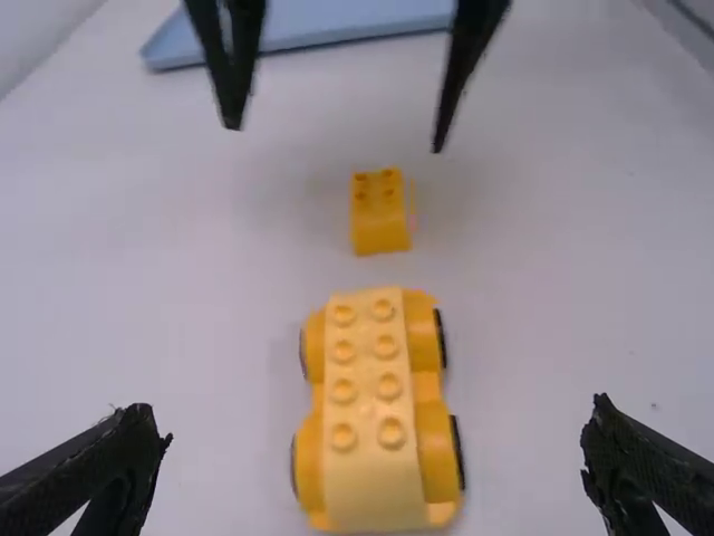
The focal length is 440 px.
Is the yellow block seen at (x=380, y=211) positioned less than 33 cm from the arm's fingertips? Yep.
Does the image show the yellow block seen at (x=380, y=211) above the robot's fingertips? Yep.
